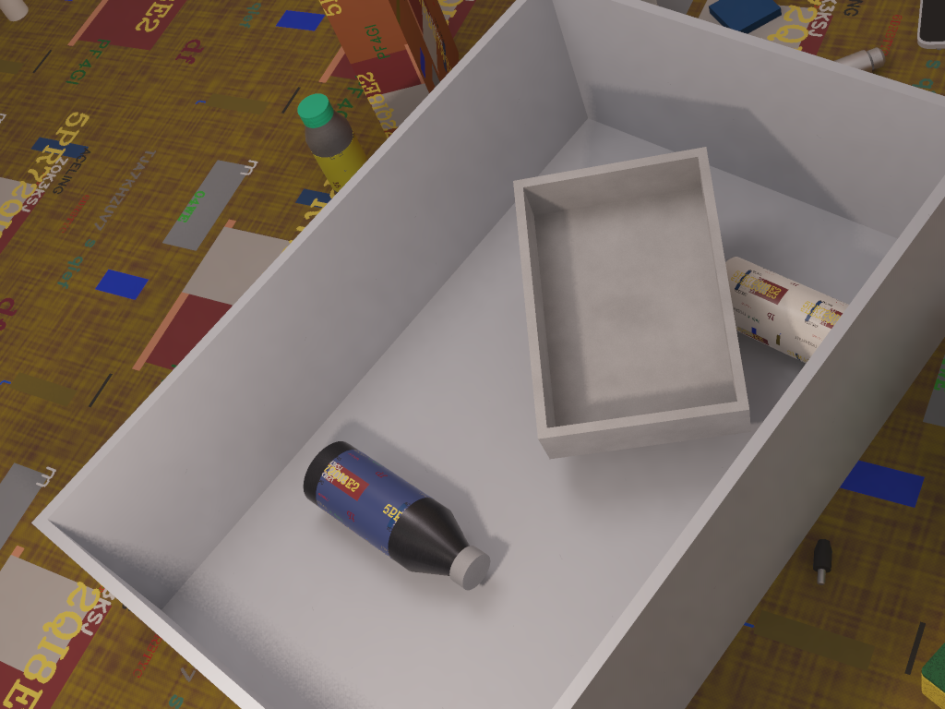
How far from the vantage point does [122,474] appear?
3.007 feet

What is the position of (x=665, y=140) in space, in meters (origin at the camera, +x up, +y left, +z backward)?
(0.190, -0.172, -1.119)

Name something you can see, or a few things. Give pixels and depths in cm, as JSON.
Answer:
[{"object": "tile", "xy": [745, 14], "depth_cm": 118.4}, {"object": "bin", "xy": [628, 306], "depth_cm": 97.6}]

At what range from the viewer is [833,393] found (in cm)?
81.1

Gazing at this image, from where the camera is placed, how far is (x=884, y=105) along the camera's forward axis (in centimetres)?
89.2

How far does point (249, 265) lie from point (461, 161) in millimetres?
260

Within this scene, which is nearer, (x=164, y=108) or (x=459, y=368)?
(x=459, y=368)

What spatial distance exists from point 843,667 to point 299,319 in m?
0.477

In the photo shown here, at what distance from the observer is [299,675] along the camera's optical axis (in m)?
0.945

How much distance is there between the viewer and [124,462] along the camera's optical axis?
0.913 metres

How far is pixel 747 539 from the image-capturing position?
0.803m

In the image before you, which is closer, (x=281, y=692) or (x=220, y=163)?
(x=281, y=692)

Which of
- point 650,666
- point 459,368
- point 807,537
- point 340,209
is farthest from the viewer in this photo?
point 459,368

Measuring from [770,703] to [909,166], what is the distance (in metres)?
0.402

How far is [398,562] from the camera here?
94.1 cm

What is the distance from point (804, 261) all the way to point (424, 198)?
0.315 metres

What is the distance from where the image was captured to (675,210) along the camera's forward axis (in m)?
0.996

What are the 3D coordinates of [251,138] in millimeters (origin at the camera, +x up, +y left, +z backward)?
(224, 230, -1304)
